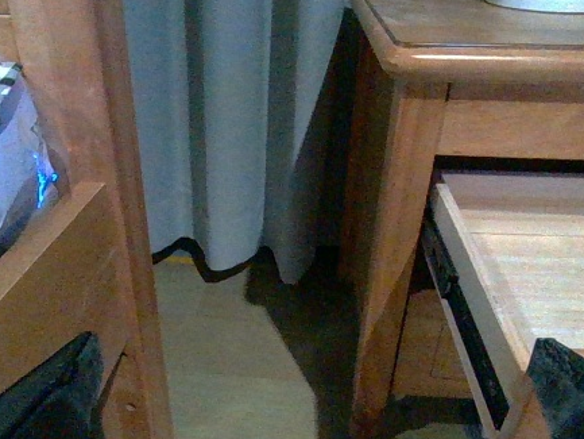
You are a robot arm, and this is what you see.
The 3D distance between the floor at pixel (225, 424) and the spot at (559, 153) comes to 50 centimetres.
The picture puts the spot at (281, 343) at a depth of 82 centimetres.
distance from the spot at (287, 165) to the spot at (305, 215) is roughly 9 centimetres
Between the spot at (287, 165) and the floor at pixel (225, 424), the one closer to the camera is the floor at pixel (225, 424).
